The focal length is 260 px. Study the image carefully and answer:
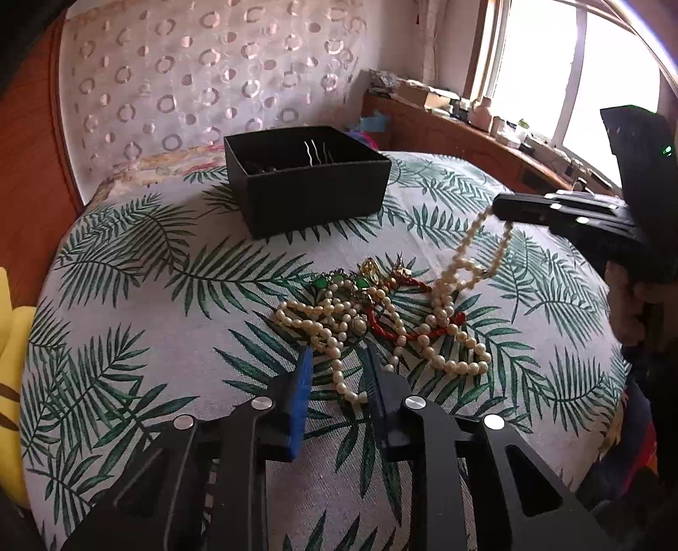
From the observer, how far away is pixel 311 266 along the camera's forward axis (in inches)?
7.39

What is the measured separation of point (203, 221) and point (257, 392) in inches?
6.72

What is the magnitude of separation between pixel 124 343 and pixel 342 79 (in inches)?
89.96

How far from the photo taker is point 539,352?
15.4 centimetres

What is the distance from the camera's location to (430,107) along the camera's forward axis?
137.1 centimetres

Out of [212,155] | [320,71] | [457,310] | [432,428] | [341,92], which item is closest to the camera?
[432,428]

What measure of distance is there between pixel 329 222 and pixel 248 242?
0.243 ft

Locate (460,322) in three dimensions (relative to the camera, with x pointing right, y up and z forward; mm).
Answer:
(82, -23, 162)

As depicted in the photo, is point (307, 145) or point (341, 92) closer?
point (307, 145)

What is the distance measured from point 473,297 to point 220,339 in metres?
0.182

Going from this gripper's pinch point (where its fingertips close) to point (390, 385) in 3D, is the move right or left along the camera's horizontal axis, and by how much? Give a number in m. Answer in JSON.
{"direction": "right", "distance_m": 0.019}

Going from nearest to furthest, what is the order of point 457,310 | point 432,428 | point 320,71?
1. point 432,428
2. point 457,310
3. point 320,71

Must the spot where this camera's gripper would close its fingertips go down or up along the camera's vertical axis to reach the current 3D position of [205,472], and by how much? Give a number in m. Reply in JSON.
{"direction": "down", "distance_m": 0.021}

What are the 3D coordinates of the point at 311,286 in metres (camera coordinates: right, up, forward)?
(-0.018, 0.001, 0.175)

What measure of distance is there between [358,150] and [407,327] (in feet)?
0.603

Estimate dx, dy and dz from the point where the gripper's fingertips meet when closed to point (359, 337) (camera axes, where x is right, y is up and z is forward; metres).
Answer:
(0.013, 0.006, 0.022)

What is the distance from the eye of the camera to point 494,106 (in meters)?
1.132

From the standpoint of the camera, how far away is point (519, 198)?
14.5cm

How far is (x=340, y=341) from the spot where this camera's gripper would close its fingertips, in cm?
1.4

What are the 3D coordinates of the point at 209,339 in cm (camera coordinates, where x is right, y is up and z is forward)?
(-7.6, -3.0, 13.9)

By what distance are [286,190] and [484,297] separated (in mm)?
175

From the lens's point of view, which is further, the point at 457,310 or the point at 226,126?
the point at 226,126

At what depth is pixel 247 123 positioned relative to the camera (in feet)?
5.317

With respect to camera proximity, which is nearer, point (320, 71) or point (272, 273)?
point (272, 273)

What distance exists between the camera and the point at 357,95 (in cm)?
176.9

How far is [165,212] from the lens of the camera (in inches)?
8.68

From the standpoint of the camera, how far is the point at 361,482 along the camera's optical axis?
0.318 feet
